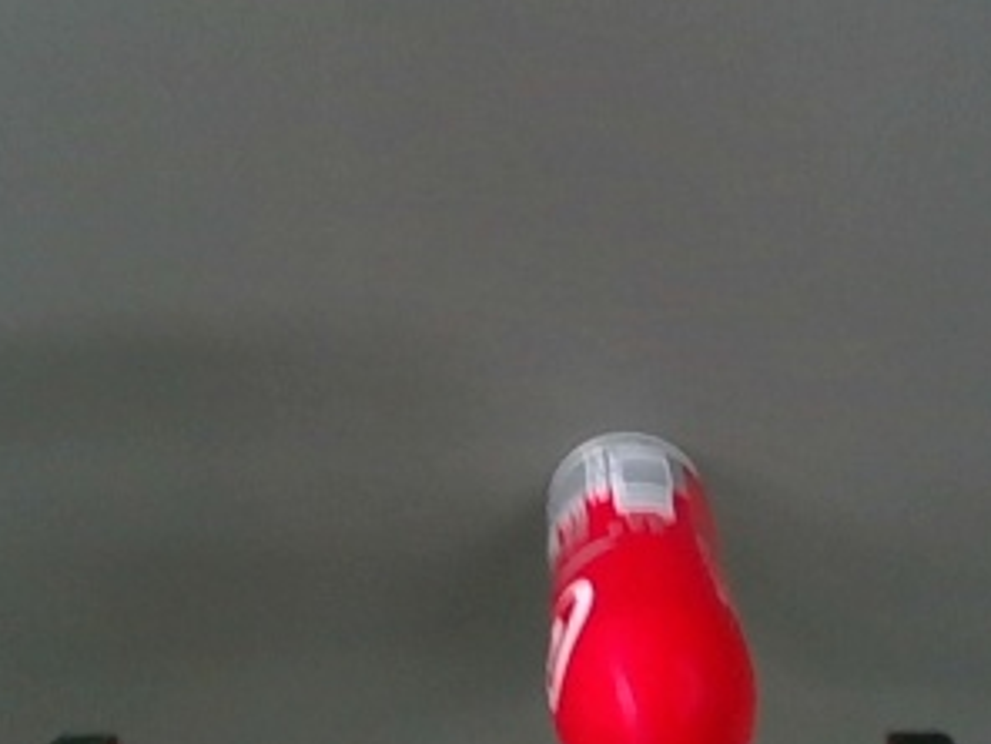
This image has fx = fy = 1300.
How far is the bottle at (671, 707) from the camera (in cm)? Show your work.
Actual size ~ 4.8 cm
Edge pixels: (550, 707), (754, 707)
Size in the image = 754 - 550 = 204 px
Distance = focal length * actual size / size in the image = 1300 * 4.8 / 204 = 30.6 cm
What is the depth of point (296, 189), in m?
0.384
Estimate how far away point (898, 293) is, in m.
0.402
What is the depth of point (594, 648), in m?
0.311
